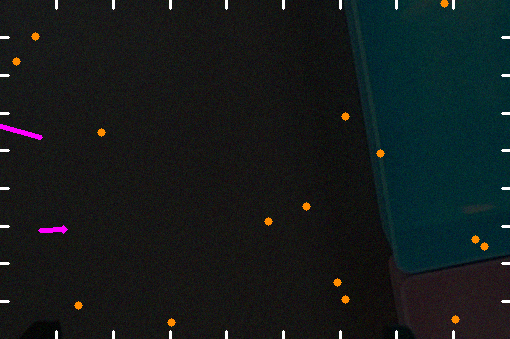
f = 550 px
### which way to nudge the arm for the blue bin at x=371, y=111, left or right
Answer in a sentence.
Relative to my fingers, the blue bin at x=371, y=111 is on my right.

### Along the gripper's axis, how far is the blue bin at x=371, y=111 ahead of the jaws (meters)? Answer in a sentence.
For the fingertips to be even with the blue bin at x=371, y=111, the arm must advance 0.342 meters.

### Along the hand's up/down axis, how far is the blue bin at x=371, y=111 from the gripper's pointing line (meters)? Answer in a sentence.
Measured in the wrist cam image, the blue bin at x=371, y=111's vertical distance from the end effector's aim line is 0.046 meters up.

